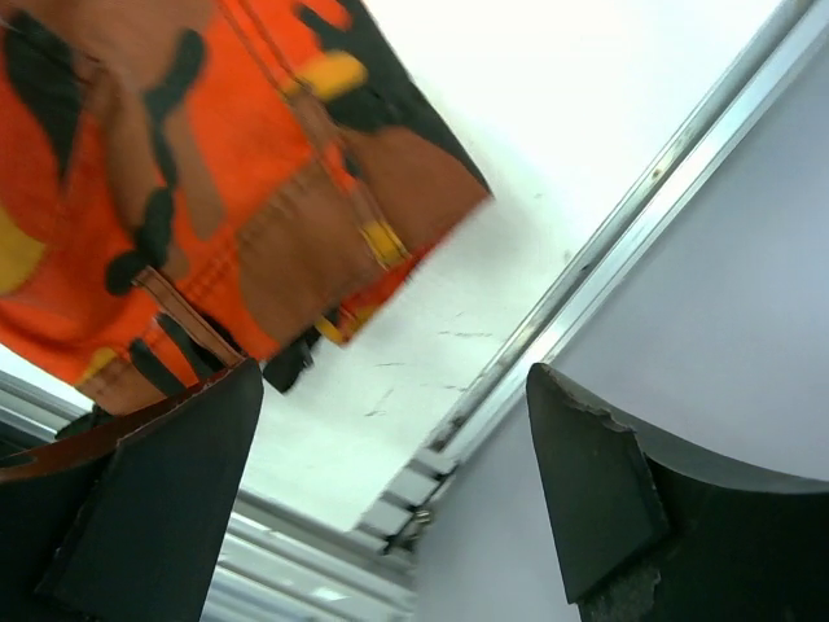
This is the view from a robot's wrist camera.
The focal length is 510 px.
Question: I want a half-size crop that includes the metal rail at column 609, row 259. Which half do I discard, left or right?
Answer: left

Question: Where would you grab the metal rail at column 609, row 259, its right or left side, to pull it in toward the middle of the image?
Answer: left

